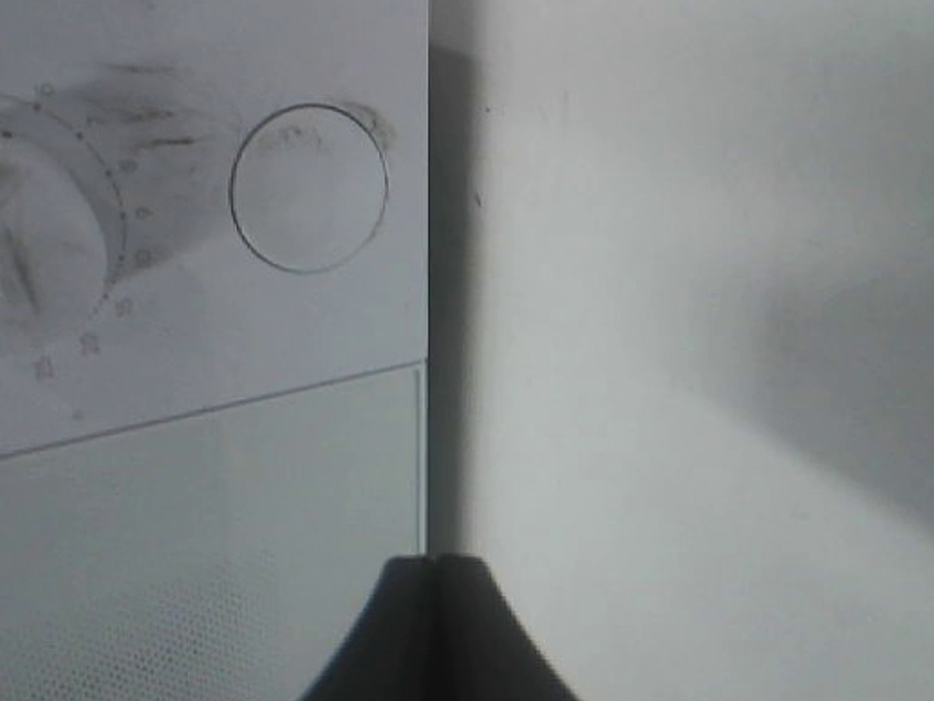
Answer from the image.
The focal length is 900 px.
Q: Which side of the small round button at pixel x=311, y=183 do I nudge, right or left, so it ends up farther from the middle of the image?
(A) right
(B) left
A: (A)
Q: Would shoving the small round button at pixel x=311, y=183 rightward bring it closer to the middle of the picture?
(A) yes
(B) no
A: (A)
